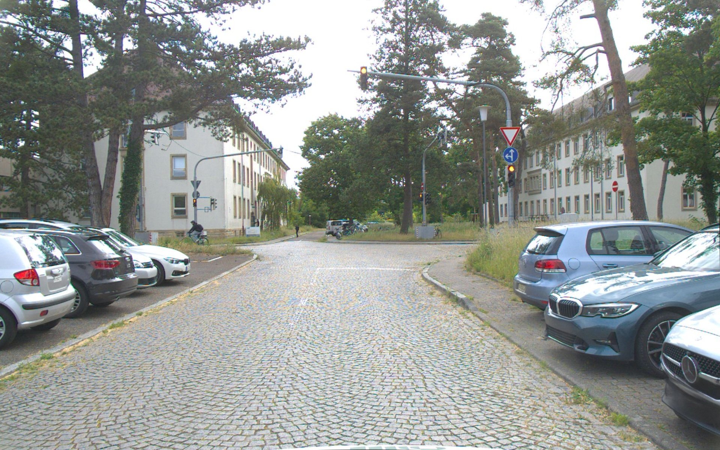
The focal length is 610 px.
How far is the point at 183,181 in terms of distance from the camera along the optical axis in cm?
5615

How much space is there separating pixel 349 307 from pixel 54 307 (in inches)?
191

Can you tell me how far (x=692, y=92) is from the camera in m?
31.9

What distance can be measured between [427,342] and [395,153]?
43.6m

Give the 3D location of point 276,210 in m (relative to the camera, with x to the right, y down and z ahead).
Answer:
(-11.17, -1.32, 75.58)

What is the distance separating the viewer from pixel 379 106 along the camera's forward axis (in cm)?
5336

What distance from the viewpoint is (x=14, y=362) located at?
7.21 m

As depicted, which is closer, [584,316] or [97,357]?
[584,316]

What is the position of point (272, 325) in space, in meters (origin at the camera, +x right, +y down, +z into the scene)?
(-1.42, 1.51, 9.21)

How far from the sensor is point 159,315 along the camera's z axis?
35.8ft

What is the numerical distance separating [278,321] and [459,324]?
2.83 m

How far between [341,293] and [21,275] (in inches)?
264

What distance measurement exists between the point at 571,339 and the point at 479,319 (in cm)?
319

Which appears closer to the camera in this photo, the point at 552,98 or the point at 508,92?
the point at 552,98

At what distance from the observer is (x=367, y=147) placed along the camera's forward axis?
50.5m

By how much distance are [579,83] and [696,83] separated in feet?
39.2

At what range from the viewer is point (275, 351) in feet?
23.9

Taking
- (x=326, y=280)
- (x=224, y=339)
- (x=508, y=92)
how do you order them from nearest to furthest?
(x=224, y=339) → (x=326, y=280) → (x=508, y=92)

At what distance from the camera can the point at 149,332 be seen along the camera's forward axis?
901cm

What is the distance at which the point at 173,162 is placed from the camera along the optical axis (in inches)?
2212

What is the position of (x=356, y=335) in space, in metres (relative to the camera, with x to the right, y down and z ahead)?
(-0.13, 1.46, 8.17)

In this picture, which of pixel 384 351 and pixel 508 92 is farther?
pixel 508 92

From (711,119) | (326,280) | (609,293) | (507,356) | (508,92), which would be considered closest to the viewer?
(609,293)
